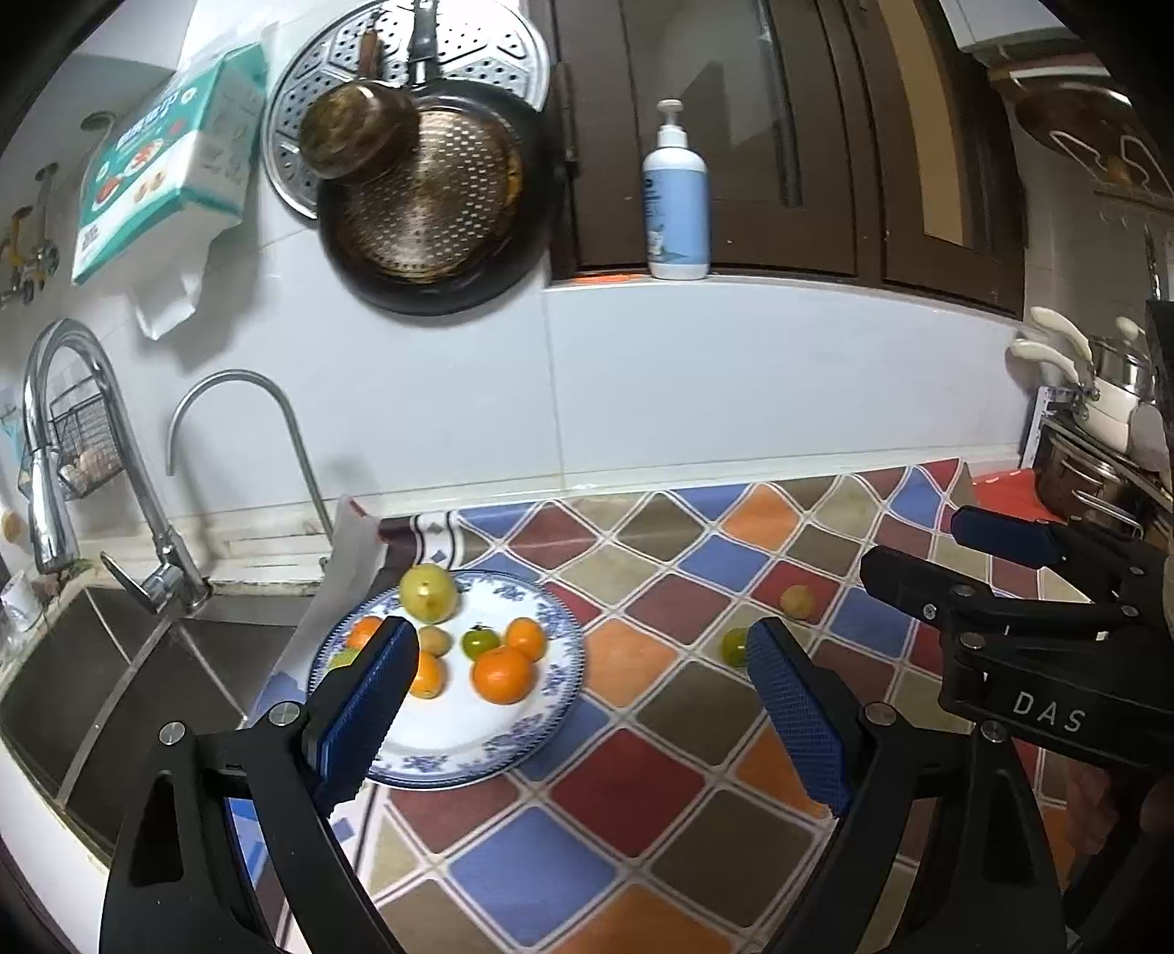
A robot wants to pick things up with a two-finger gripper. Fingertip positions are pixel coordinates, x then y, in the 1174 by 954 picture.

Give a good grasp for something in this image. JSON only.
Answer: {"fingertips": [[767, 602], [821, 617]]}

